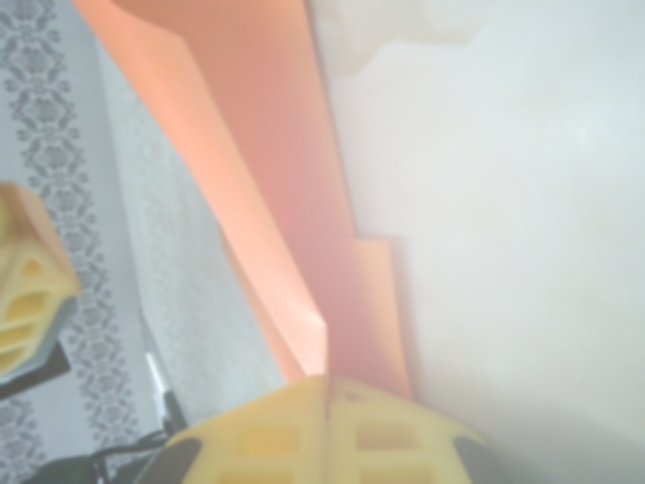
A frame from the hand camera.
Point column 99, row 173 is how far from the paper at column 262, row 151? Approximately 55.8cm.
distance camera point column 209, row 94 Approximately 8.2cm.
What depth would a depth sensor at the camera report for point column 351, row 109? That's 8.0cm.
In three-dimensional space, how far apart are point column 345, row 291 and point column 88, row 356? Estimated: 65.1cm.
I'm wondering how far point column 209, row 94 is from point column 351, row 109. Just about 3.0cm.
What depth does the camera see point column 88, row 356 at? I'd estimate 60.0cm.
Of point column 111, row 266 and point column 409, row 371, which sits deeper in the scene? I think point column 111, row 266.
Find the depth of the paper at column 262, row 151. Approximately 8.3cm.
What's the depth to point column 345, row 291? Its depth is about 8.4cm.
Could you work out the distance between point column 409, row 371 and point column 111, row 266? The distance is about 60.4cm.
